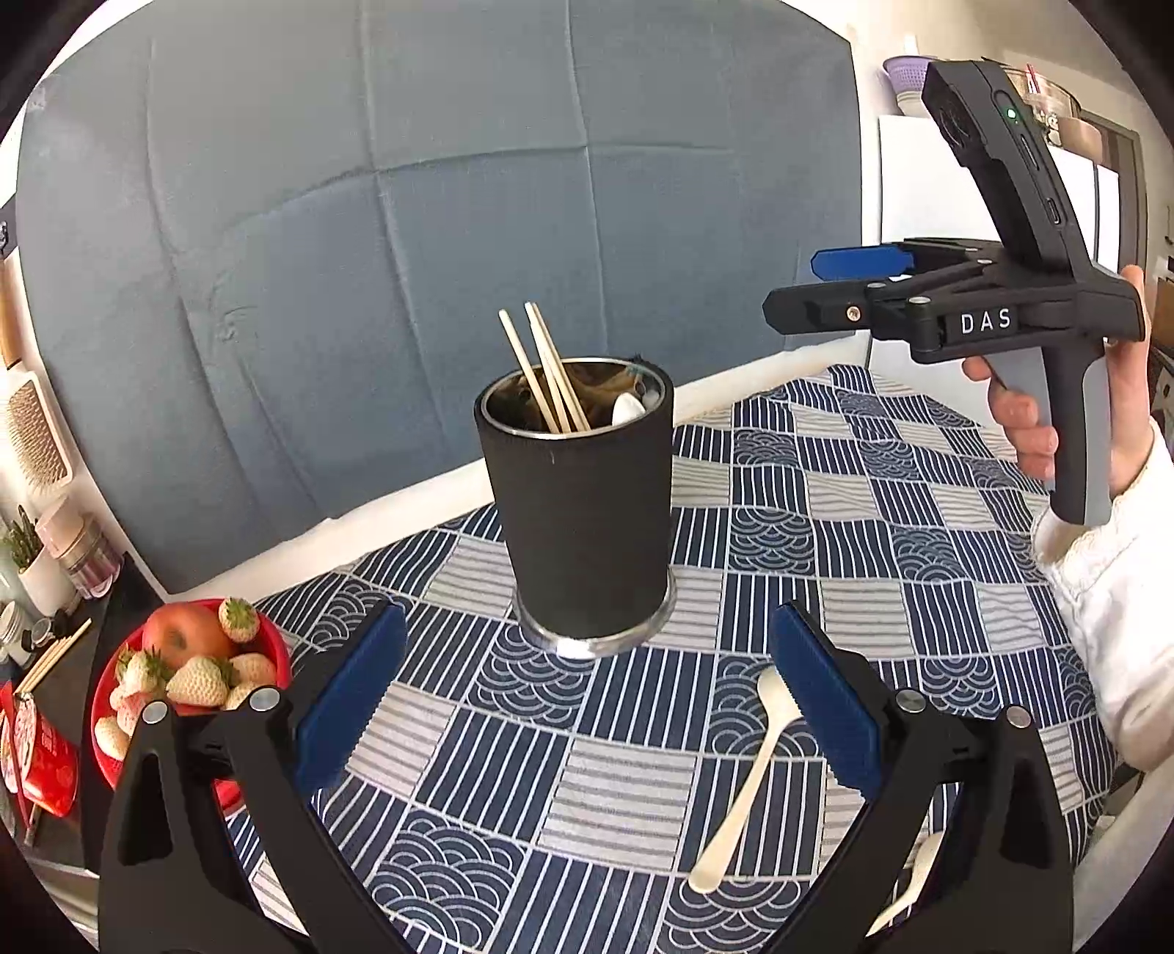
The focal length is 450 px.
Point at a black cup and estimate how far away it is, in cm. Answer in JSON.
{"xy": [585, 505], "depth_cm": 21.5}
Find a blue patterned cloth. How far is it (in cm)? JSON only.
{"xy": [519, 800], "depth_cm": 19.9}
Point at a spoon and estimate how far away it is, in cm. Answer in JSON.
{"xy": [780, 707], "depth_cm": 21.9}
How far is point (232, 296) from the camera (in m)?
0.27
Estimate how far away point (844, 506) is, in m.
0.36
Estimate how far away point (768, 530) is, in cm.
35.4
